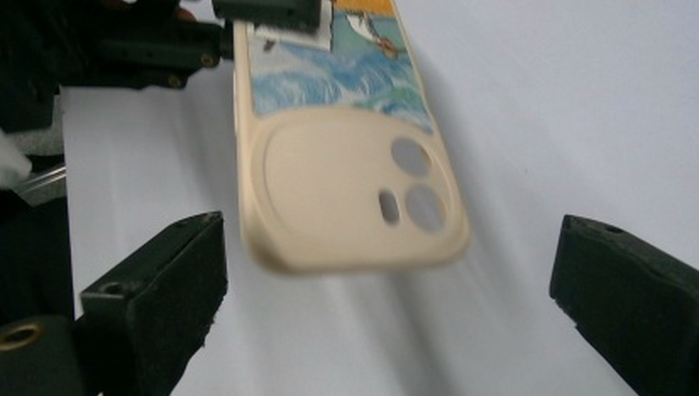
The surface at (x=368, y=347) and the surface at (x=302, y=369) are 3.3 cm apart.
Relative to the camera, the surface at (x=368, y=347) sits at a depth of 17.4 cm.
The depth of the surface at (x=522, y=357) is 16.0 cm.
